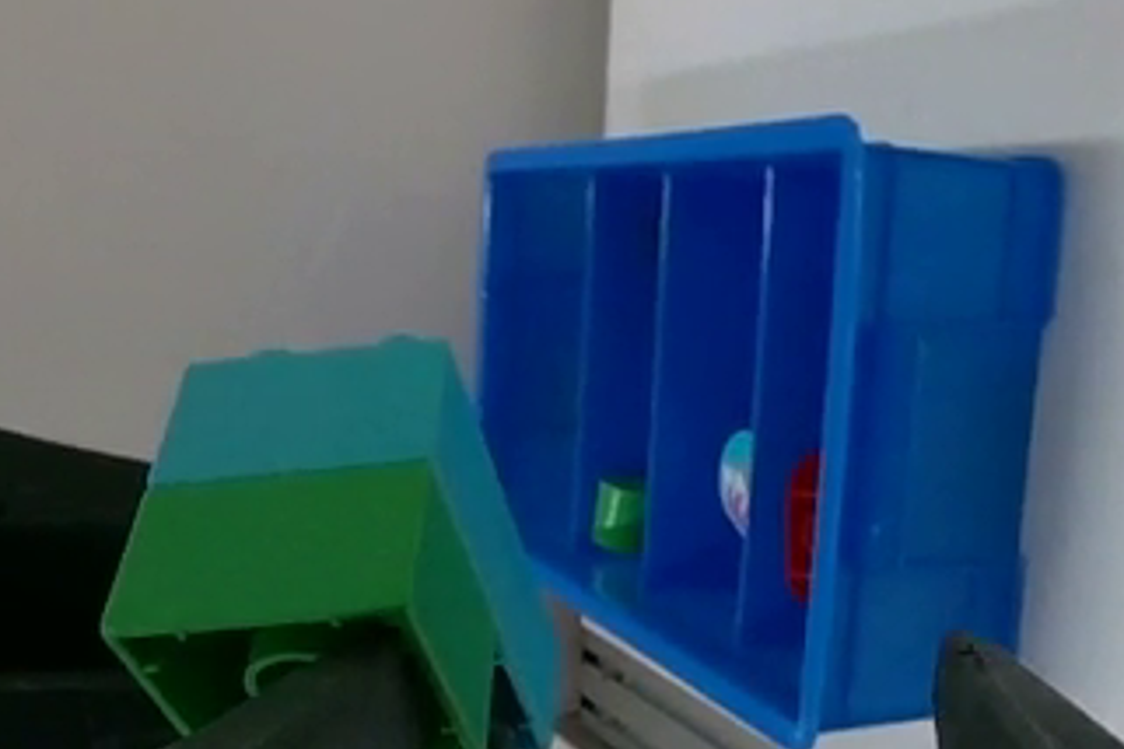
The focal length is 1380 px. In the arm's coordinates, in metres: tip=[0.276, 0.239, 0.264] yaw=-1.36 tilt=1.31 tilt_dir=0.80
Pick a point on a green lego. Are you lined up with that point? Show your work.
Green lego: at (292, 568)
Going straight down, the gripper lands: right of the picture
Error right in the picture ≈ -0.006 m
Error up in the picture ≈ 0.010 m
Picture right, in the arm's axes = (cos(yaw), sin(yaw)) = (cos(-1.36), sin(-1.36)) = (0.209, -0.978)
Picture up, in the arm's axes = (-sin(yaw), cos(yaw)) = (0.978, 0.209)
Move = error right × picture right + error up × picture up = -0.006 × (0.209, -0.978) + 0.010 × (0.978, 0.209) = (0.009, 0.008) m
New position = tip + move = (0.276, 0.239) + (0.009, 0.008) = (0.285, 0.247) m
Distance to move = √(0.009² + 0.008²) = 0.012 m
Lined up (within 0.02 m)? 0.012 < 0.02, so yes
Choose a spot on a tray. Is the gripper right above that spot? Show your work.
Tray: at (957, 428)
Going straight down, the gripper lands: right of the picture
Error right in the picture ≈ -0.224 m
Error up in the picture ≈ 0.056 m
Picture right, in the arm's axes = (cos(yaw), sin(yaw)) = (cos(-1.36), sin(-1.36)) = (0.209, -0.978)
Picture up, in the arm's axes = (-sin(yaw), cos(yaw)) = (0.978, 0.209)
Move = error right × picture right + error up × picture up = -0.224 × (0.209, -0.978) + 0.056 × (0.978, 0.209) = (0.008, 0.231) m
New position = tip + move = (0.276, 0.239) + (0.008, 0.231) = (0.284, 0.470) m
Distance to move = √(0.008² + 0.231²) = 0.231 m
Lined up (within 0.02 m)? 0.231 ≥ 0.02, so no
